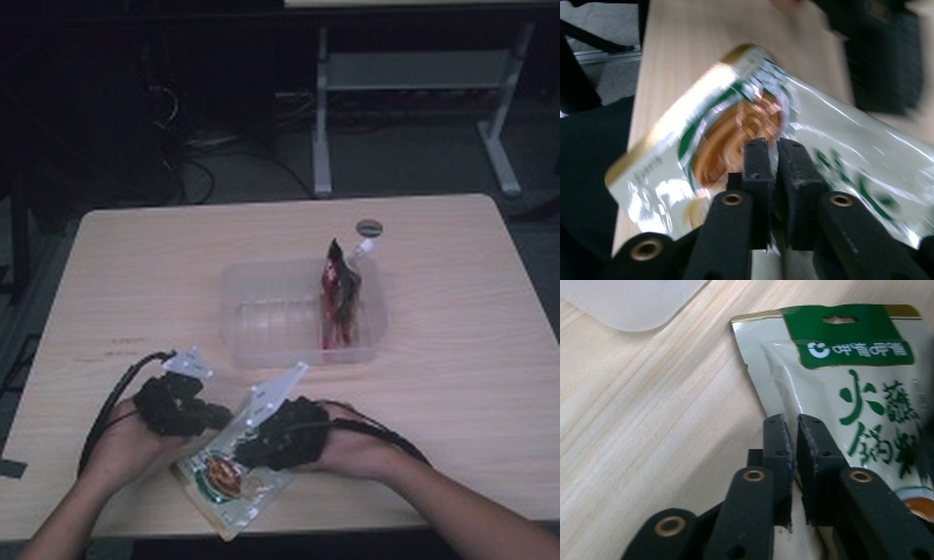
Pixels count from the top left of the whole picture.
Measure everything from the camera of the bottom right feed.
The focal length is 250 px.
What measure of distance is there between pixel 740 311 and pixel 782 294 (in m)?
0.031

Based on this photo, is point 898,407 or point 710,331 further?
point 710,331

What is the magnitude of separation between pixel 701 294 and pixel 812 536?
0.145m

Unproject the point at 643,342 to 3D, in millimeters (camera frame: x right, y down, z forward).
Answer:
(-54, -41, 139)

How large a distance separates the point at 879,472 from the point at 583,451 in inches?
5.25

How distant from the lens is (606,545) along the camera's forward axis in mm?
110

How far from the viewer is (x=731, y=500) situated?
0.062m

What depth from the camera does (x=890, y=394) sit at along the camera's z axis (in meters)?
0.122

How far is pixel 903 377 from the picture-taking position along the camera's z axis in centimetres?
12.9

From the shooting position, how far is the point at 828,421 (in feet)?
0.362

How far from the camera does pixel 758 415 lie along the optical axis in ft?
0.426

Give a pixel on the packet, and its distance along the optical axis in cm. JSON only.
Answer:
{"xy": [854, 397], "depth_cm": 11.8}

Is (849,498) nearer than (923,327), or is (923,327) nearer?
(849,498)

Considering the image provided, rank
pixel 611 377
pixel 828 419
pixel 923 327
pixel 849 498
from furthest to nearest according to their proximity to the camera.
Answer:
pixel 923 327 > pixel 611 377 > pixel 828 419 > pixel 849 498

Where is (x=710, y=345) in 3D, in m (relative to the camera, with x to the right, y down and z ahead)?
(-0.020, -0.041, 0.142)

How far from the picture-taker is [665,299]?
138 mm

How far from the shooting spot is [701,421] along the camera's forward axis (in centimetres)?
12.9
